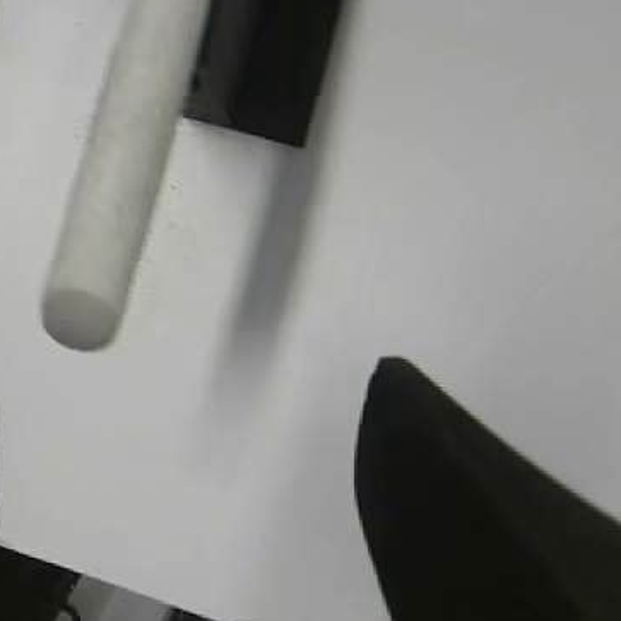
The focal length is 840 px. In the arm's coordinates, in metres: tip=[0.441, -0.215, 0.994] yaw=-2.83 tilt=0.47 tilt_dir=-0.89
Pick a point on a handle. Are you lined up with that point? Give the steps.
Handle: at (120, 177)
Where the gripper would land: (263, 324)
Error right in the picture ≈ -0.022 m
Error up in the picture ≈ 0.044 m
Picture right, in the arm's axes = (cos(yaw), sin(yaw)) = (cos(-2.83), sin(-2.83)) = (-0.952, -0.307)
Picture up, in the arm's axes = (-sin(yaw), cos(yaw)) = (0.307, -0.952)
Move = error right × picture right + error up × picture up = -0.022 × (-0.952, -0.307) + 0.044 × (0.307, -0.952) = (0.034, -0.035) m
New position = tip + move = (0.441, -0.215) + (0.034, -0.035) = (0.475, -0.250) m
Length of the move = √(0.034² + (-0.035)²) = 0.049 m
Lined up (within 0.02 m)? 0.049 ≥ 0.02, so no
